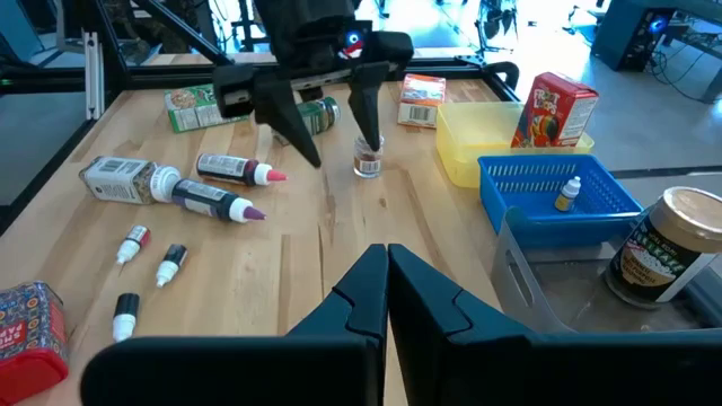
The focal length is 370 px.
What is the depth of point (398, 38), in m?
0.338
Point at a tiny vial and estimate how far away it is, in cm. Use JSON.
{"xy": [137, 240], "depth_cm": 39.5}
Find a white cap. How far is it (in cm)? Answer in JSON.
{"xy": [166, 175], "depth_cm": 44.1}
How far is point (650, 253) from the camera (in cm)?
32.3
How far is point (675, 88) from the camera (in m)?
2.743
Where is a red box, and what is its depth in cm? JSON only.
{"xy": [562, 99], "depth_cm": 45.4}
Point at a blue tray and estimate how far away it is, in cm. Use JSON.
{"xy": [525, 179], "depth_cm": 47.1}
